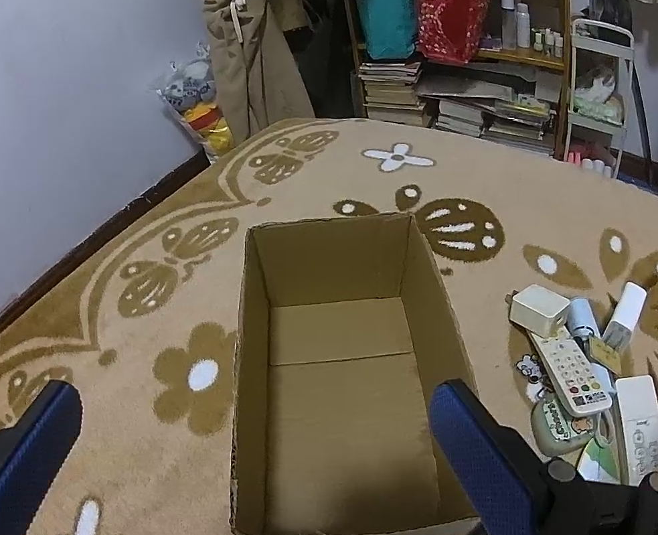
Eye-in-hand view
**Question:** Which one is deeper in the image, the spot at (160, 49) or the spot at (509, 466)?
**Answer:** The spot at (160, 49) is the farther one.

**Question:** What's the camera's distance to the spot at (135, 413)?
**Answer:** It's 33.6 centimeters away.

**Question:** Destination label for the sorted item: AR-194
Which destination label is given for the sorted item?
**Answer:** The destination label is AR-194.

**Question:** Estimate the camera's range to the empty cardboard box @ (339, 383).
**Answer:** The camera is 34.9 centimeters from the empty cardboard box @ (339, 383).

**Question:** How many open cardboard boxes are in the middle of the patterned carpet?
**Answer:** Just one.

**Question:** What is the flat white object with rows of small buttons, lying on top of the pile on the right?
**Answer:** It is a remote control.

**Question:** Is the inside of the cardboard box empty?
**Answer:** Yes, there is nothing inside the cardboard box.

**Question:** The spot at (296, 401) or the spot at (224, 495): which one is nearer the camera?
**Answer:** The spot at (224, 495) is closer.

